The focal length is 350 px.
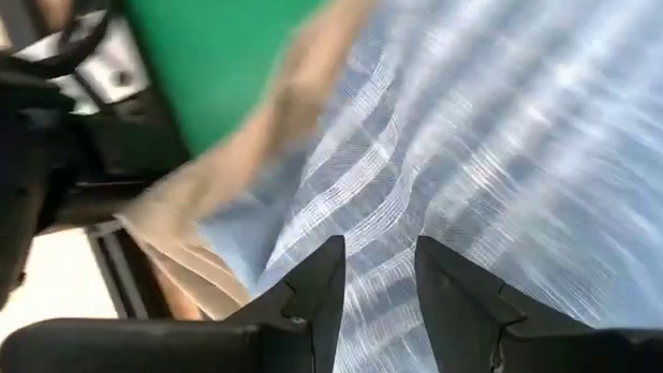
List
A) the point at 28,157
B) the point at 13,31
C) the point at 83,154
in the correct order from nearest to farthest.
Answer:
the point at 28,157 < the point at 83,154 < the point at 13,31

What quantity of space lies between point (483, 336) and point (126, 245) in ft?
0.733

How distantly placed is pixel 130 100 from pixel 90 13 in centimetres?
5.8

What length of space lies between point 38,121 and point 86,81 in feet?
0.403

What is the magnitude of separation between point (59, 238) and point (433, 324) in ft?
0.840

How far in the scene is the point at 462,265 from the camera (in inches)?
3.19

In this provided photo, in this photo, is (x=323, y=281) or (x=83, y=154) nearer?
(x=323, y=281)

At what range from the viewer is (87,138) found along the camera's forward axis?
0.141m

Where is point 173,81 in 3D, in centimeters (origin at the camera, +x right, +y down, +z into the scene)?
(-9.8, -6.5, 21.7)

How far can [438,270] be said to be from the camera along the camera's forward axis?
0.082m

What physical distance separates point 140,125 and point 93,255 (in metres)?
0.094

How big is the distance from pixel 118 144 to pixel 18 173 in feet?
0.210

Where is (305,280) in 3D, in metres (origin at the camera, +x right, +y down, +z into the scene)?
(-0.006, 0.020, 0.073)

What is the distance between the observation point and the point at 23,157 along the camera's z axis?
8.9cm

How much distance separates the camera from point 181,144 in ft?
0.694

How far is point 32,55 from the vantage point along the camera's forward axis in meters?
0.211

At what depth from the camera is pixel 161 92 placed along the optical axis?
0.218 metres

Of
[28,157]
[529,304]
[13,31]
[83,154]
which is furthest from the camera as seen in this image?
[13,31]

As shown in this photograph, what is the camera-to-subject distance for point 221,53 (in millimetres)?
212

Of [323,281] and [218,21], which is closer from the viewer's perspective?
[323,281]

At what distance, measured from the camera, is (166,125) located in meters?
0.207

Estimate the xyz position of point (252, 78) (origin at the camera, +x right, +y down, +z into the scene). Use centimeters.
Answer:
(-4.7, -6.5, 21.0)
